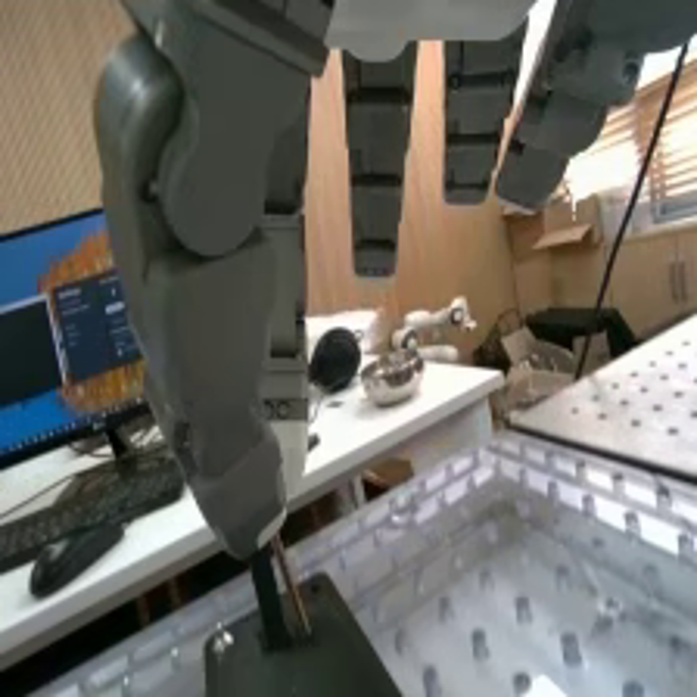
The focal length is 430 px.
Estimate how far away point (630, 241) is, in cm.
253.0
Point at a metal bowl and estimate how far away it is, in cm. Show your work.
Location: (393, 378)
Edges: (366, 391), (421, 363)
Size in the image = sqrt((421 - 366)^2 + (391 - 363)^2) = 62 px
Real size ≈ 10.8 cm
Depth = focal length * real size / size in the image = 430 * 10.8 / 62 = 74.9 cm
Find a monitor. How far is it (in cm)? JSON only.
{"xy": [70, 365], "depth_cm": 81.9}
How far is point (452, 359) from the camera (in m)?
2.66
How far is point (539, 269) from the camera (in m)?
3.09
